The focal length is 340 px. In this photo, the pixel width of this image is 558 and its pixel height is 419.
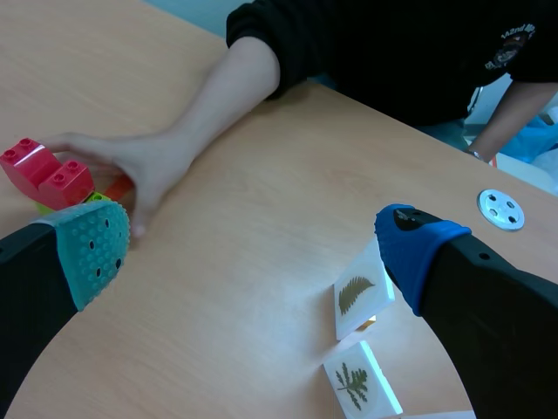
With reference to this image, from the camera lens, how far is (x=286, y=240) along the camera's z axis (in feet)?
1.350

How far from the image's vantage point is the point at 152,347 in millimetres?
315

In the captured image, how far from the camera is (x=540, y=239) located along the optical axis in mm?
509

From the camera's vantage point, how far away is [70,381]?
0.939 ft

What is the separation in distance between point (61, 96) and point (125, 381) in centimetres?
38.5

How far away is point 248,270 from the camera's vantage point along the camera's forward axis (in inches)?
14.93

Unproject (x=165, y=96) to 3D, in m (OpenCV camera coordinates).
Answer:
(-0.177, -0.166, 0.505)

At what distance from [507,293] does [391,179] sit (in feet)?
1.515

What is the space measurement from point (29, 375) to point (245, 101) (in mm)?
365

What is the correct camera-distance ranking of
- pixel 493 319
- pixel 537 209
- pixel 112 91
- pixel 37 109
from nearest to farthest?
pixel 493 319
pixel 37 109
pixel 112 91
pixel 537 209

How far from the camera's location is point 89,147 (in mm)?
347

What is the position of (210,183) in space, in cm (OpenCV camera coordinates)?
(-9.4, -3.1, 43.4)

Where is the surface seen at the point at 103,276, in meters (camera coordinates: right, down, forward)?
(-0.059, 0.022, 0.111)

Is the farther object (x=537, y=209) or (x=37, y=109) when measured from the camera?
(x=537, y=209)

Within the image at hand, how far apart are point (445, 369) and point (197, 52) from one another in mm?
588

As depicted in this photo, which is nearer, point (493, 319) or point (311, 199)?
point (493, 319)

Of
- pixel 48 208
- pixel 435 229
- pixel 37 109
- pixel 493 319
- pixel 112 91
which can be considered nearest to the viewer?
pixel 493 319

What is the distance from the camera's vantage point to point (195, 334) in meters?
0.329

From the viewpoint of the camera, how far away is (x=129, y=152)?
1.167ft

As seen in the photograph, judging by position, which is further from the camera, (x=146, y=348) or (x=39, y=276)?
(x=146, y=348)

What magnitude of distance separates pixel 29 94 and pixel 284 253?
0.403 m

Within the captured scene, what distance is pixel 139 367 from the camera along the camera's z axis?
303 millimetres

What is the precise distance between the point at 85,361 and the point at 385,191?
40.9 centimetres
